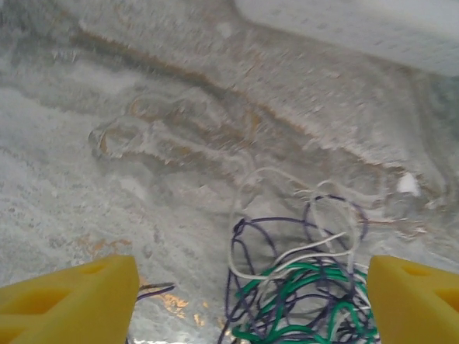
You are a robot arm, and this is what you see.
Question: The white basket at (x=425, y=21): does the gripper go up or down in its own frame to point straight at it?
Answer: up

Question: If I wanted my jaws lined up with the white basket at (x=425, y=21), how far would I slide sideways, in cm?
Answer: right 6.6 cm

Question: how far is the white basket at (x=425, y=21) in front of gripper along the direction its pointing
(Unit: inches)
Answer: 2.3 in

